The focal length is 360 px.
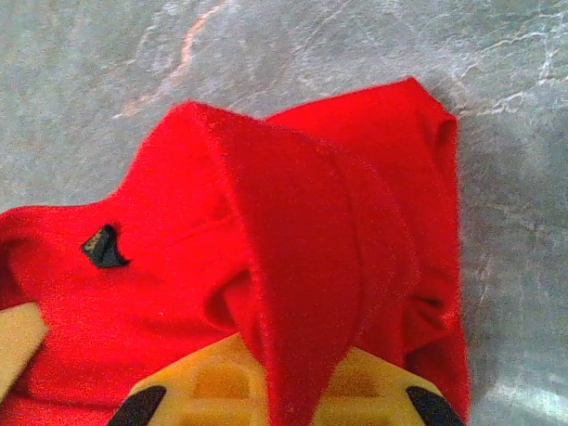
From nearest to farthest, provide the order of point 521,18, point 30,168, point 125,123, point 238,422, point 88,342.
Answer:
point 238,422 → point 521,18 → point 88,342 → point 125,123 → point 30,168

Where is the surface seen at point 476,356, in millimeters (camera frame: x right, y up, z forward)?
(78, -59, 147)

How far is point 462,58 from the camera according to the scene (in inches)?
5.10

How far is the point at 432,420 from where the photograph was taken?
0.180 feet

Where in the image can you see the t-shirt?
(300, 297)

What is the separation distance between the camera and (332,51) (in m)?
0.159

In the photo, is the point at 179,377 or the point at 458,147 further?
the point at 458,147

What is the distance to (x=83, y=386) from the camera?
0.471ft

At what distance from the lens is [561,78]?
0.375ft

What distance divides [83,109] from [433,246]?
30.4 cm

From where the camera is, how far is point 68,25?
0.966 ft

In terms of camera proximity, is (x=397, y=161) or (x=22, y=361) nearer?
(x=397, y=161)

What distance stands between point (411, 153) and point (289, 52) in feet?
0.288

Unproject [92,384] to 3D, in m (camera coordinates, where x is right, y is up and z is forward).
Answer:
(-0.075, -0.067, 0.142)

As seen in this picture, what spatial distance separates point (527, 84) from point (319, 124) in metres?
0.071

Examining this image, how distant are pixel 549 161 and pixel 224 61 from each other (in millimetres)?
160

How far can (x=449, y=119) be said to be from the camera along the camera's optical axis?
123 mm

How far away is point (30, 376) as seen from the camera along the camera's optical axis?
0.153m
